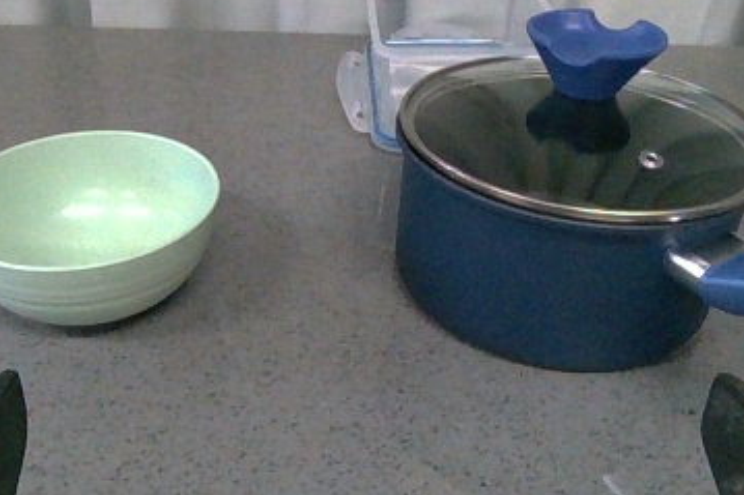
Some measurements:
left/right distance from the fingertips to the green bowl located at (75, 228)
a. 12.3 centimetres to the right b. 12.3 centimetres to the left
b. 12.3 centimetres to the left
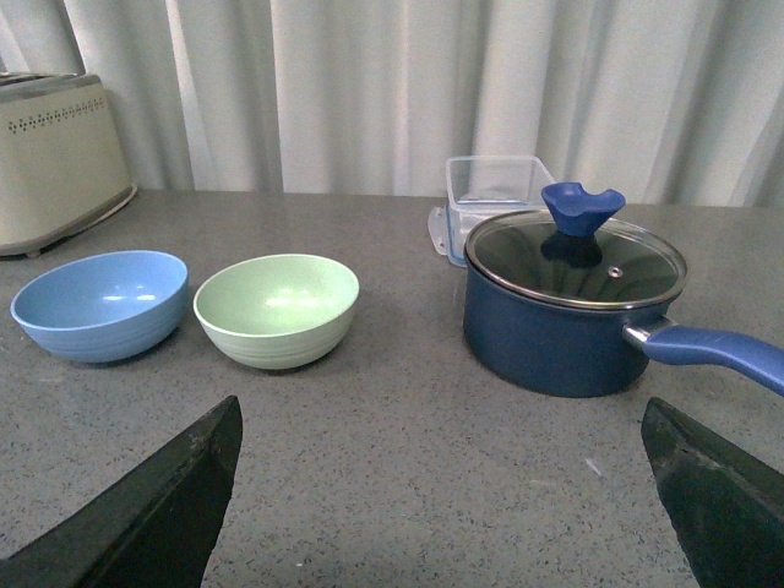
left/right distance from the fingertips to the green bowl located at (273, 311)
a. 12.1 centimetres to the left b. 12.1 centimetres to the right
a. 12.1 centimetres to the left
